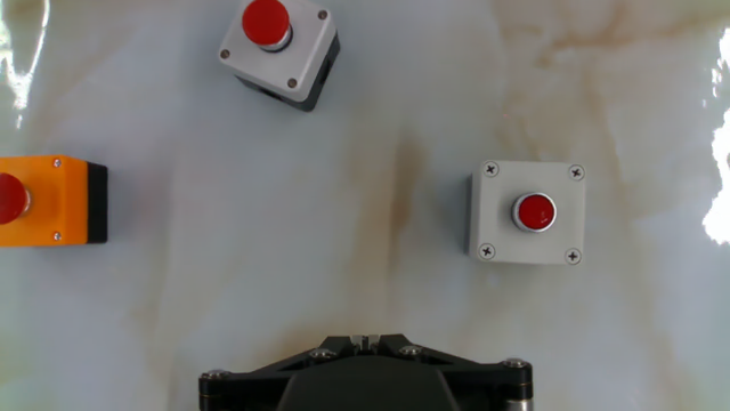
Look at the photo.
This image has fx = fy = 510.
> Roughly how far is pixel (98, 195) from pixel (697, 177) in the actual scene in mm? Answer in a sentence.
A straight line from pixel (98, 195) to pixel (697, 177) would be 527 mm long.
> Pixel (99, 21) from pixel (694, 27), distance in mm? Answer in a sentence.
Going straight from pixel (99, 21) to pixel (694, 27) covers 542 mm.
> Pixel (694, 27) is how far from the camera in mm? Answer in a sentence.
Pixel (694, 27) has a depth from the camera of 455 mm.
